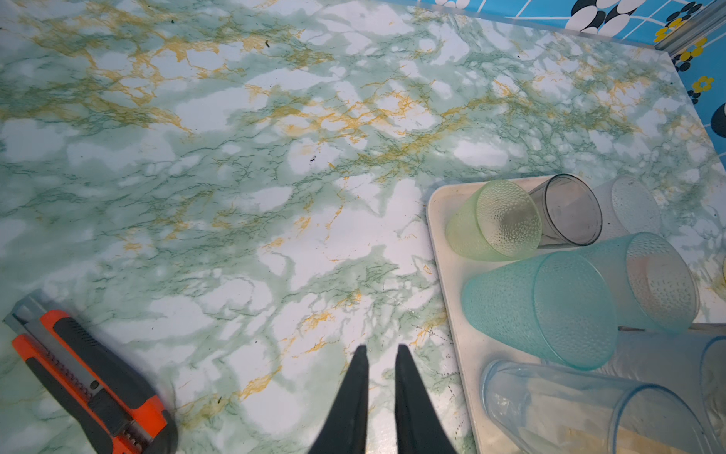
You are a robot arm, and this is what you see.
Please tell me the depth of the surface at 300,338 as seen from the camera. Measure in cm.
25.9
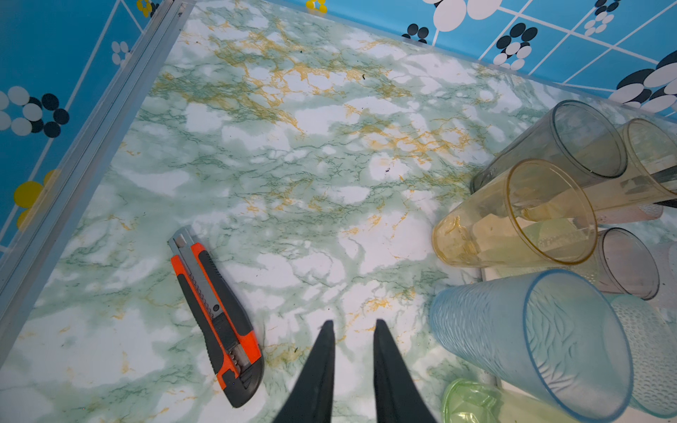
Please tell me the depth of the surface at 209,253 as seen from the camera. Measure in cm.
25.2
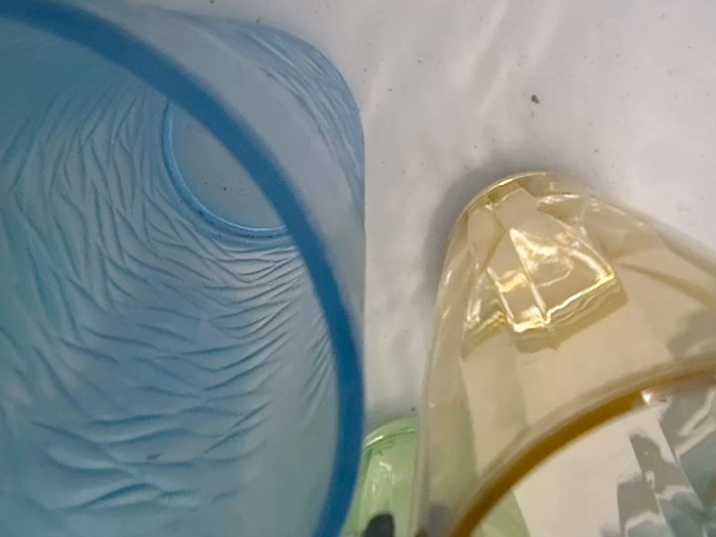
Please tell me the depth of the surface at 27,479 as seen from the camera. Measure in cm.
11.9
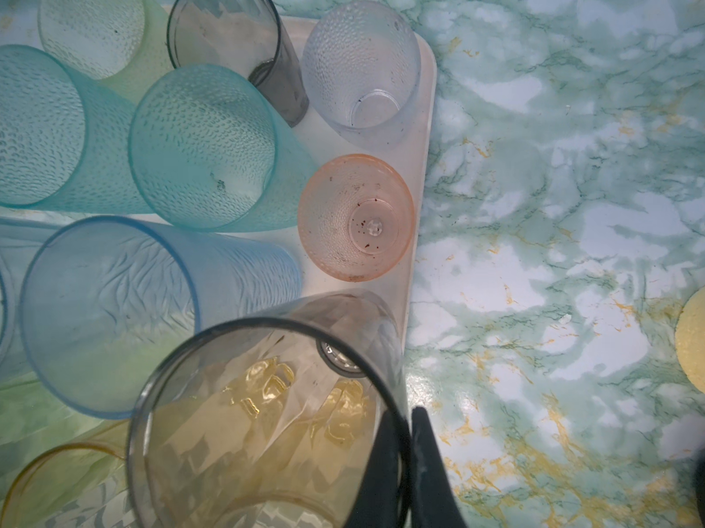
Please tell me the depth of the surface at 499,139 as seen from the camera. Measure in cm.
23.6
